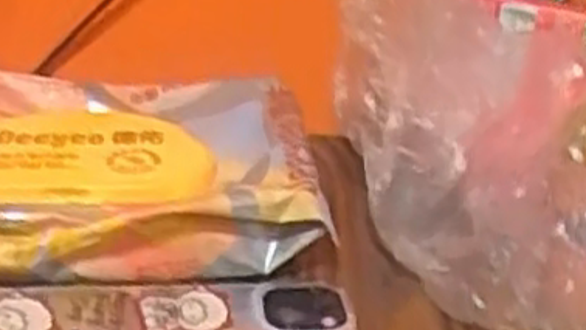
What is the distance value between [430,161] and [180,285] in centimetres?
11.5

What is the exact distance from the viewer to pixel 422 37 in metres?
0.456

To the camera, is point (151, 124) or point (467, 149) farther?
point (151, 124)

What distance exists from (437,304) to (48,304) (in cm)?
15.1

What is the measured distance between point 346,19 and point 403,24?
0.030 metres

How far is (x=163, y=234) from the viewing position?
1.419ft

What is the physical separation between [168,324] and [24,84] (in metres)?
0.173

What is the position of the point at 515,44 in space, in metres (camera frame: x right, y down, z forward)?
(0.097, -0.053, 0.458)

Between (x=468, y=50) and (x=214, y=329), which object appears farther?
(x=468, y=50)

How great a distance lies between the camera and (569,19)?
18.66 inches

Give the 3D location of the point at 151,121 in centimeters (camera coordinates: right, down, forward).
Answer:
(-6.4, -2.0, 49.4)

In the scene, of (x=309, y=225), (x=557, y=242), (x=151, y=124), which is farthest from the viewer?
(x=151, y=124)

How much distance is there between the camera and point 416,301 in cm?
43.5

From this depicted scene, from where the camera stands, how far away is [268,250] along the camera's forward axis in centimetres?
44.6

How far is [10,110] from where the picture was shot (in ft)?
1.627

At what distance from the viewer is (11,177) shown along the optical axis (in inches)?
17.69

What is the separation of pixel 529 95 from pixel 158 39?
0.239 metres

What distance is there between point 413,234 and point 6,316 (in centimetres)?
16.8

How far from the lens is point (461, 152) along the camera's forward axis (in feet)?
1.435

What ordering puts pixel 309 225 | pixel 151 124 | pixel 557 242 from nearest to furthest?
pixel 557 242
pixel 309 225
pixel 151 124

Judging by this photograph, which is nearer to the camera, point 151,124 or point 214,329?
point 214,329

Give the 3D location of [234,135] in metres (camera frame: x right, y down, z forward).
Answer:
(-0.026, -0.013, 0.491)

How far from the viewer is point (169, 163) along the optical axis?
1.528ft
